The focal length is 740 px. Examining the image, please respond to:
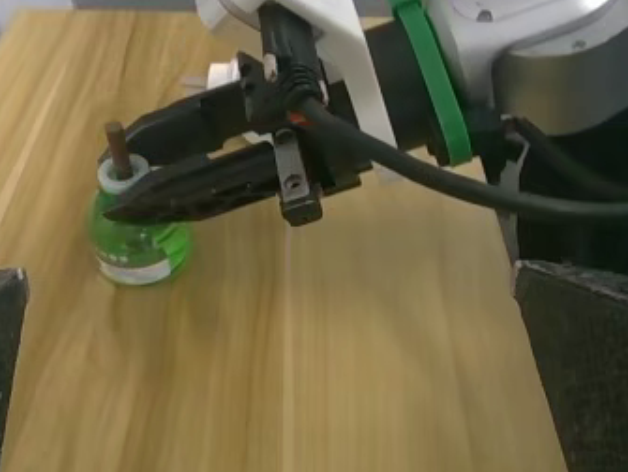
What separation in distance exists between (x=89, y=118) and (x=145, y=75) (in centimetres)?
5.2

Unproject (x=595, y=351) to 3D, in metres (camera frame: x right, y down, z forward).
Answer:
(0.032, 0.013, 0.089)

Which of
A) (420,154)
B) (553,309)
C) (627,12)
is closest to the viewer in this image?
(553,309)

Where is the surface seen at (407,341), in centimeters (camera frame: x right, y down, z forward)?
(3.6, 4.1, 29.6)

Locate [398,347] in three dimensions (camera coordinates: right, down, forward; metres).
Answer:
(0.032, 0.043, 0.294)

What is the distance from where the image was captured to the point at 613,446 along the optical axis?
8.4 cm

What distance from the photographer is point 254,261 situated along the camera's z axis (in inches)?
12.65

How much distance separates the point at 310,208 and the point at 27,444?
128mm

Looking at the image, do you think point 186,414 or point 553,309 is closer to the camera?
point 553,309

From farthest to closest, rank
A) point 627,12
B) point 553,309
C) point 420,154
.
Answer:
point 420,154 > point 627,12 > point 553,309

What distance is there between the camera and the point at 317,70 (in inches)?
8.43

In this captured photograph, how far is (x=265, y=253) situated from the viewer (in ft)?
1.069

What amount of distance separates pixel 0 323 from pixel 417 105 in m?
0.191

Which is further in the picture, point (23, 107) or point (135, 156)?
point (23, 107)

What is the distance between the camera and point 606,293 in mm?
87

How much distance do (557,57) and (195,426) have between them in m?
0.172

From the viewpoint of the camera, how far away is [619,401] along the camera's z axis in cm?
8.3

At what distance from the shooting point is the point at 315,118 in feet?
0.680

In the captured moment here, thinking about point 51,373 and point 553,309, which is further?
point 51,373

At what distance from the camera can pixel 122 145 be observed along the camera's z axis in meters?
0.282

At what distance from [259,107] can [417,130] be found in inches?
2.55

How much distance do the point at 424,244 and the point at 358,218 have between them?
0.032m

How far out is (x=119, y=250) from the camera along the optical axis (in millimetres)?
296
